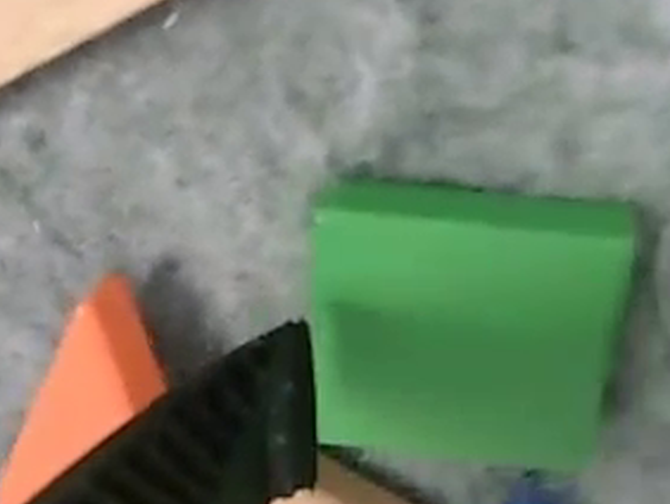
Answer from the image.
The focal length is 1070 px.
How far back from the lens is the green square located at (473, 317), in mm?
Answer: The depth is 122 millimetres.
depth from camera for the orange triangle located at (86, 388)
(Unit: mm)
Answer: Approximately 137 millimetres.
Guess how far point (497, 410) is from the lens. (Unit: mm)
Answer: The camera is 128 millimetres from point (497, 410).
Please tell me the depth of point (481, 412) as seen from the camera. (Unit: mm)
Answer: 129 millimetres or so.
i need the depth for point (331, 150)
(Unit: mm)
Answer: I'd say 123 millimetres.
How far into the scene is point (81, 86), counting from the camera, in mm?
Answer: Approximately 125 millimetres.
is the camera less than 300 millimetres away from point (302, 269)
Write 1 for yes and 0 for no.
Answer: 1
